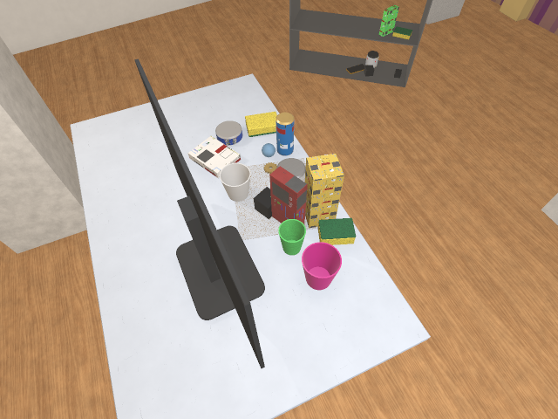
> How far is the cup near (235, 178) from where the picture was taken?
~103.7 centimeters
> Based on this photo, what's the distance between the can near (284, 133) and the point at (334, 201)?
~28.1 centimeters
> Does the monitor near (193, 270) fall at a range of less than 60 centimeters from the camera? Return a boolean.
false
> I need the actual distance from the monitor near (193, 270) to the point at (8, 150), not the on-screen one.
~106.3 centimeters
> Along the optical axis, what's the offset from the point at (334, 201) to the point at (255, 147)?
~26.3 centimeters
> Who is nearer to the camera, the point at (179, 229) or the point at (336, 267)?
the point at (336, 267)
